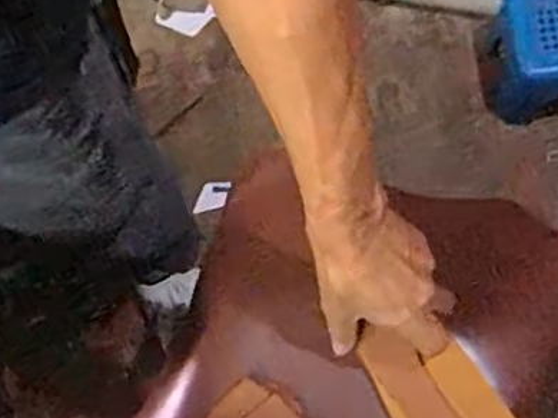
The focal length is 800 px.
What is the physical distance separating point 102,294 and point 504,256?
680mm

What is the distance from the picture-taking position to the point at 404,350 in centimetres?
61.1

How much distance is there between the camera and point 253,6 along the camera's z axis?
15.23 inches

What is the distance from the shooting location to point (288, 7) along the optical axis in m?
0.386

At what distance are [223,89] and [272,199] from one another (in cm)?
20.2

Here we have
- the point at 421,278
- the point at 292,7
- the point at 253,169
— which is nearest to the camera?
the point at 292,7

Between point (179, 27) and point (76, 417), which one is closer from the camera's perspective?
point (76, 417)

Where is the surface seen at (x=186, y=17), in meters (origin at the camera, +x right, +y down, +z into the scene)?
(-0.161, -0.334, 1.406)

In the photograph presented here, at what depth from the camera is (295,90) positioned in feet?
1.390

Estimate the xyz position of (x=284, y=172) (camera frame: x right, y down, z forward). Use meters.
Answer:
(0.008, -0.059, 1.293)

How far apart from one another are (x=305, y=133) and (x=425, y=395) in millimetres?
260

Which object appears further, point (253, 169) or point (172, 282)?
point (253, 169)

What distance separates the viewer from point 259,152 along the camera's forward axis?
4.295 feet

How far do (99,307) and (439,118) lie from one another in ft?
2.183

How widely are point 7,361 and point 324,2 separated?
3.331ft

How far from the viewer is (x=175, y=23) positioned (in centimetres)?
140.1

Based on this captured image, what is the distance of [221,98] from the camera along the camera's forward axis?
1326 mm

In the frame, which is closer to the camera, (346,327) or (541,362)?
(346,327)

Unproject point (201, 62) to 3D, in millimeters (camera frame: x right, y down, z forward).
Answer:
(-135, -255, 1396)

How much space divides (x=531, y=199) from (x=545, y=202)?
0.025 m

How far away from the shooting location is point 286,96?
0.432 meters

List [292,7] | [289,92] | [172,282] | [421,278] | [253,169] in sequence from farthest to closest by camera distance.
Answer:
[253,169], [172,282], [421,278], [289,92], [292,7]

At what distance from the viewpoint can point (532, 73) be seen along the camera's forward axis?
1.318 m
